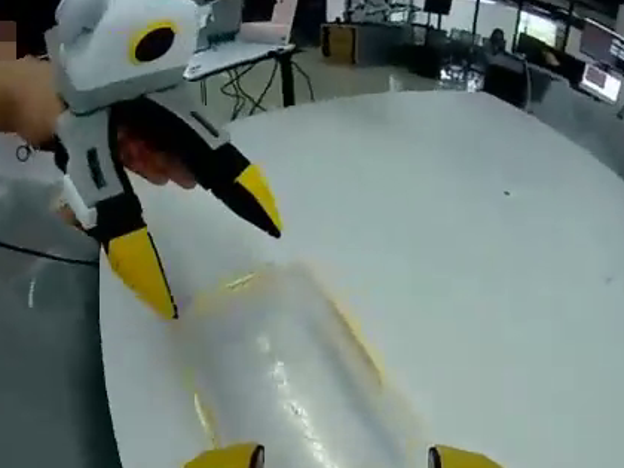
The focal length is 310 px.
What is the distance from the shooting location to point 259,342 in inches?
10.33

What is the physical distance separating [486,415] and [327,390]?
13.7 cm

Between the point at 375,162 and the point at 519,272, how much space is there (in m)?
0.28

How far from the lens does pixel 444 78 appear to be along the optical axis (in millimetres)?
4193

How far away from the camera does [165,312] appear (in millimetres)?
142

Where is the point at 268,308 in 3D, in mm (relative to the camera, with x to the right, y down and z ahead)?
(-42, 70, 289)

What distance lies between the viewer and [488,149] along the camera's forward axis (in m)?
0.55

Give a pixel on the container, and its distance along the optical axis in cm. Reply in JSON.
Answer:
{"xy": [293, 390], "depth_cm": 22.7}

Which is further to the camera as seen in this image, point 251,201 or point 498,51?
point 498,51

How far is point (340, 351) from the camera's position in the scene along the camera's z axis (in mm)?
252

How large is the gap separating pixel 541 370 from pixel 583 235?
0.29 meters

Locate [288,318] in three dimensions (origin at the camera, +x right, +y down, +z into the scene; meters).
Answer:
(-0.022, 0.077, 0.279)

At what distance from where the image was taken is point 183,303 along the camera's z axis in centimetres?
29.9

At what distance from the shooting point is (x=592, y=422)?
0.16 metres

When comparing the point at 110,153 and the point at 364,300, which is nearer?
the point at 110,153

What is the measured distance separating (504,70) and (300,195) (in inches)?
168.91

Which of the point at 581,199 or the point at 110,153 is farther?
the point at 581,199

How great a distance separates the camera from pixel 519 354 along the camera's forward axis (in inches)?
9.14
